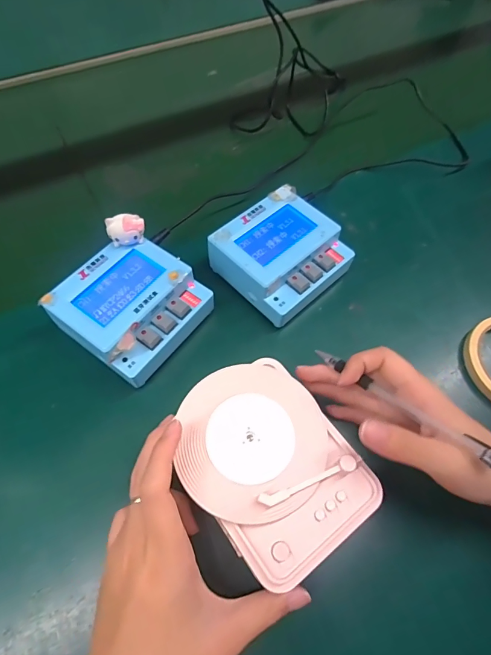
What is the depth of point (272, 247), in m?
0.33
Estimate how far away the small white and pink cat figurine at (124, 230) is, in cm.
32.0
